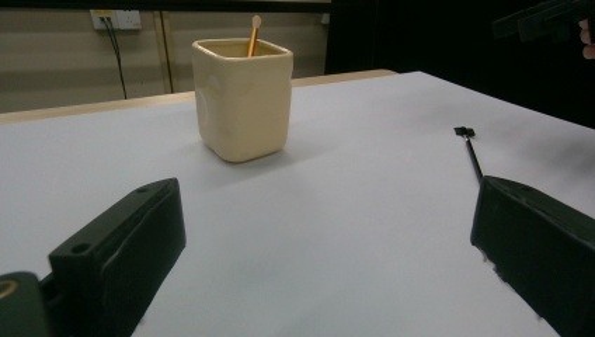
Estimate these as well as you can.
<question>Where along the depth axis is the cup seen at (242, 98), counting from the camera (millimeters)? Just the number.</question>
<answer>281</answer>
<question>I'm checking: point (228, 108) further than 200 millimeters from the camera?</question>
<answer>Yes.</answer>
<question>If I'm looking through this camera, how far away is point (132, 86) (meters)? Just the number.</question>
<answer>1.350</answer>
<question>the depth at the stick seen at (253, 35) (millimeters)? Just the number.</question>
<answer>336</answer>
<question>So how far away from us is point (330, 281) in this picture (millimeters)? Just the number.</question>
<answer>211</answer>
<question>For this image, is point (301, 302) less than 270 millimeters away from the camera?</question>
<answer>Yes.</answer>
